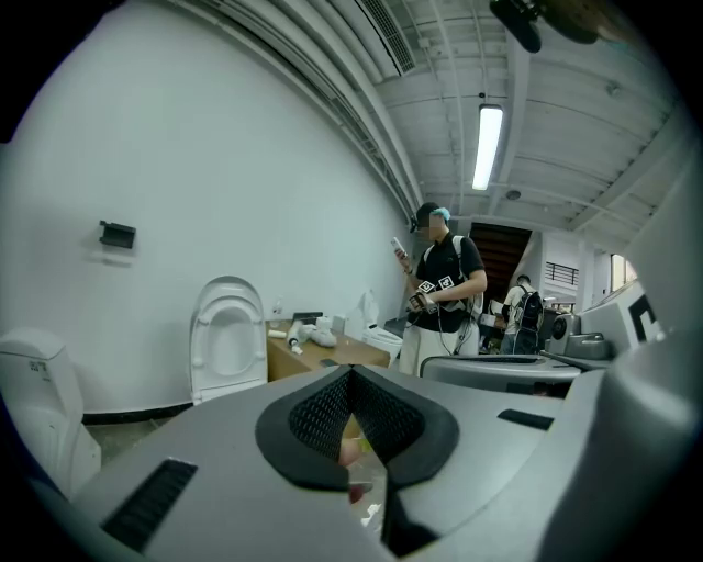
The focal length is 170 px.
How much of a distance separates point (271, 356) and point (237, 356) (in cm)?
18.0

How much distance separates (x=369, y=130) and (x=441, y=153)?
1012mm

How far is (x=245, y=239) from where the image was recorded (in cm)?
90.5

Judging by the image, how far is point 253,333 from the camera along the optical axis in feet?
2.497

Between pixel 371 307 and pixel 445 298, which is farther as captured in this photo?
pixel 371 307

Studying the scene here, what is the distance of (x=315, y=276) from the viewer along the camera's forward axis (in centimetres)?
145.8

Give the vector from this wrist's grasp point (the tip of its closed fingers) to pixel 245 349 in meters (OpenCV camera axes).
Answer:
(-0.535, 0.287, 0.611)

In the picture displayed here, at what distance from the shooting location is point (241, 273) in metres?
0.918

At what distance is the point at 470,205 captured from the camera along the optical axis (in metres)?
2.315

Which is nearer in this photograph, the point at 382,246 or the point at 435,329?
the point at 435,329

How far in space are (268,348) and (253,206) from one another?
2.812ft

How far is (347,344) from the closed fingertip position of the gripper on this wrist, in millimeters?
1036

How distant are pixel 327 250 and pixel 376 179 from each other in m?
1.337

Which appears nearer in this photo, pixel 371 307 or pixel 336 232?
pixel 336 232

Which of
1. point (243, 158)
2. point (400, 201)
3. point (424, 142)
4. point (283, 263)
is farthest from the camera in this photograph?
point (400, 201)

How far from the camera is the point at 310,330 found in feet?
3.422

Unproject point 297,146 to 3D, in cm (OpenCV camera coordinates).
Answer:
(-40.4, -104.3, 102.4)

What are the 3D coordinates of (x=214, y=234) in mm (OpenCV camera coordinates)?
(-746, -266, 746)

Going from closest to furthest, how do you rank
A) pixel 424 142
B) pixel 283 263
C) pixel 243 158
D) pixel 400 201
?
pixel 243 158 < pixel 283 263 < pixel 424 142 < pixel 400 201

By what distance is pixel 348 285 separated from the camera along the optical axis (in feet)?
6.296

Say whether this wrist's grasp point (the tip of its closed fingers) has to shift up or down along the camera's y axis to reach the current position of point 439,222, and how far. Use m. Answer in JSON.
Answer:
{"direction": "up", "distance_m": 0.432}

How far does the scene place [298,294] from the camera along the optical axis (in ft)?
4.358

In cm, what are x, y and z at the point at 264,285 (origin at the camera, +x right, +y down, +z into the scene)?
(-58.9, 2.5, 106.3)

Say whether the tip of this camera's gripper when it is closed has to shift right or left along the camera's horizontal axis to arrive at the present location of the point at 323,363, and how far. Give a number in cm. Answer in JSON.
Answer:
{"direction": "left", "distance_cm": 13.3}

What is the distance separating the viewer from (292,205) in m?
1.133

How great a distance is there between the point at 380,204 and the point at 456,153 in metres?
1.200

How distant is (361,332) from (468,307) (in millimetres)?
1103
